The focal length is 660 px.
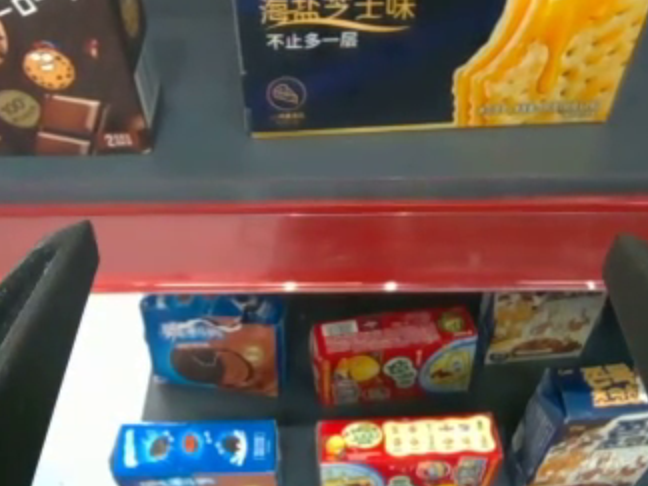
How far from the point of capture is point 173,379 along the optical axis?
62.0 cm

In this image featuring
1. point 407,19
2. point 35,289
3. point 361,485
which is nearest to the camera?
point 35,289

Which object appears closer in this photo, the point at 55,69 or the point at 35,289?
the point at 35,289

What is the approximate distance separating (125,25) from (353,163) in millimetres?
101

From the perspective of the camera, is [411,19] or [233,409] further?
[233,409]

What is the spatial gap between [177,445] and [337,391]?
0.525 feet

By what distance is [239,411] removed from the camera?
0.610m

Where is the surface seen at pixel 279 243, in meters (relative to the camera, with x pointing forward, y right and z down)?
(0.262, -0.018, 0.000)

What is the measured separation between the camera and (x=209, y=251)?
264mm

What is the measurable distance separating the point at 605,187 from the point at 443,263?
0.226ft

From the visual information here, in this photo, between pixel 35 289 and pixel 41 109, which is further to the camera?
pixel 41 109

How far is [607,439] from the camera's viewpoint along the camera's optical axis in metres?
0.474

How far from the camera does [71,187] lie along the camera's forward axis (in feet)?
0.867

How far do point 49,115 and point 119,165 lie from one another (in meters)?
0.033

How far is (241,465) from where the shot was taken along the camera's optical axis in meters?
0.492

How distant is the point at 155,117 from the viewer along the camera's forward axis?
0.940ft

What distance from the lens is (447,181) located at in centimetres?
26.0

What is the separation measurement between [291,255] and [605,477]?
39.6 centimetres

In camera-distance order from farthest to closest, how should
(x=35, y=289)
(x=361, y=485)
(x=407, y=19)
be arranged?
1. (x=361, y=485)
2. (x=407, y=19)
3. (x=35, y=289)

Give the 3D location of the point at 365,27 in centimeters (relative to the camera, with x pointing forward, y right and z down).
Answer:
(24.0, 1.4, -7.7)

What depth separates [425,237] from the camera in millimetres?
261

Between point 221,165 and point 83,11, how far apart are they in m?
0.076

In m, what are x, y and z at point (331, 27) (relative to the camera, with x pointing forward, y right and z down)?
(0.239, 0.002, -0.077)
